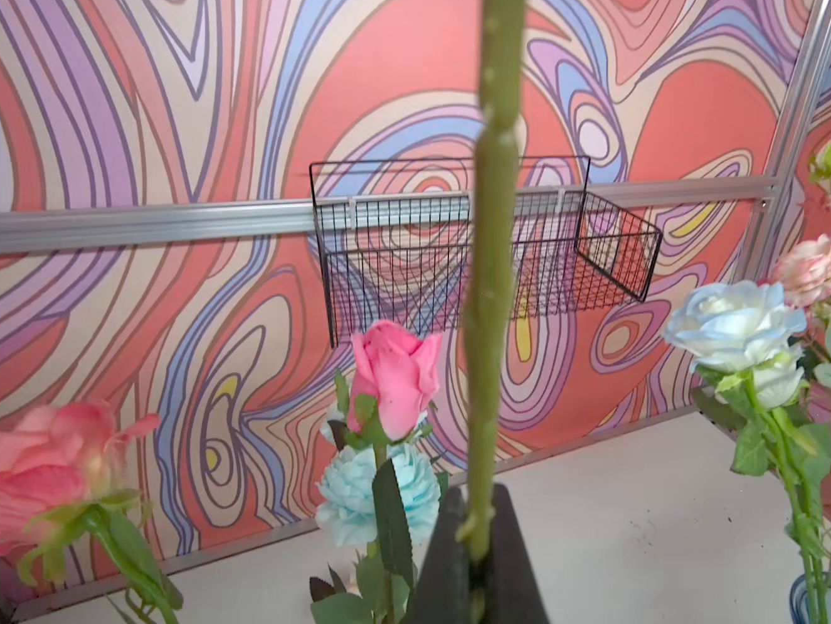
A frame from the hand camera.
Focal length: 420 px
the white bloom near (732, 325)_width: 5.8 centimeters
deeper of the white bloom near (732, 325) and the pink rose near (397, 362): the white bloom
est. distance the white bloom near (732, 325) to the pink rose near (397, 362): 22.6 centimeters
